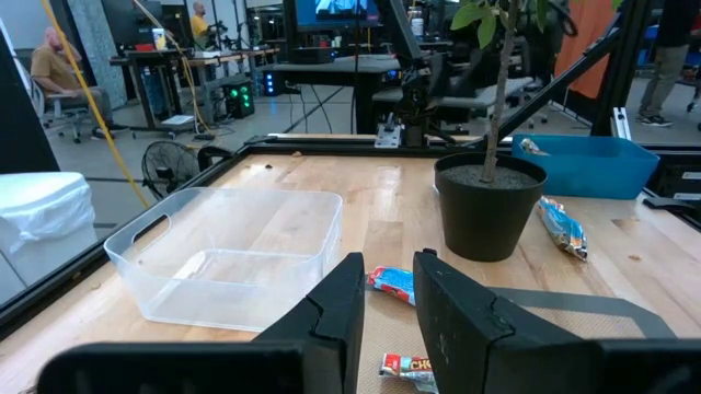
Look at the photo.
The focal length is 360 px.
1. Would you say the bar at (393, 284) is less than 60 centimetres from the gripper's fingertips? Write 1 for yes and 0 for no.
1
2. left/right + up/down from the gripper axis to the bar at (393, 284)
right: 3.0 centimetres, then down: 14.6 centimetres
